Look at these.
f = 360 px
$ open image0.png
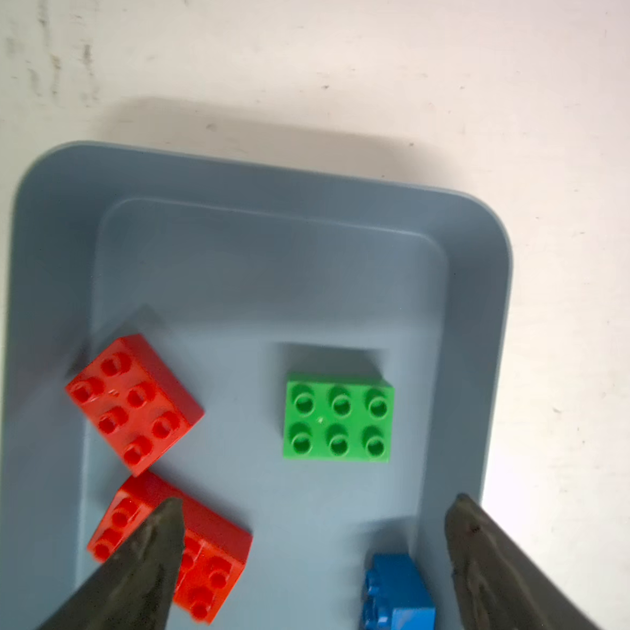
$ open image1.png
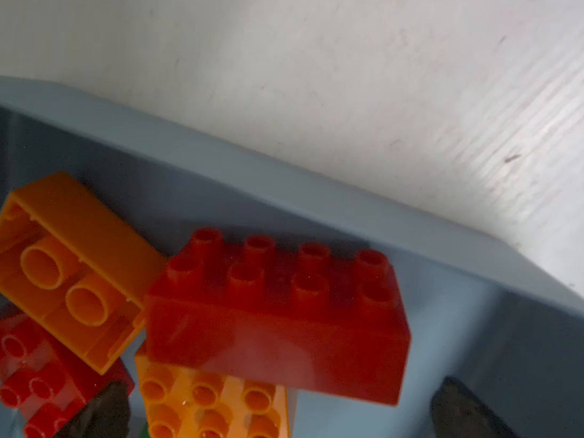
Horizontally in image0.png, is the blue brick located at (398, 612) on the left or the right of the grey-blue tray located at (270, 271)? Right.
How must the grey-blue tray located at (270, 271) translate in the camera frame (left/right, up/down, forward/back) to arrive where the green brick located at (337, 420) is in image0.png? Right by 3.2 cm / down by 6.3 cm / back by 1.5 cm.
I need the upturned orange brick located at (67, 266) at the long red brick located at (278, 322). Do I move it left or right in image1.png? Right.
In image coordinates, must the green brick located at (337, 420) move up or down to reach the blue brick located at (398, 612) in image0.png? Down.
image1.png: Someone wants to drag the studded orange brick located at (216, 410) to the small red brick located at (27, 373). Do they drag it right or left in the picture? Left.
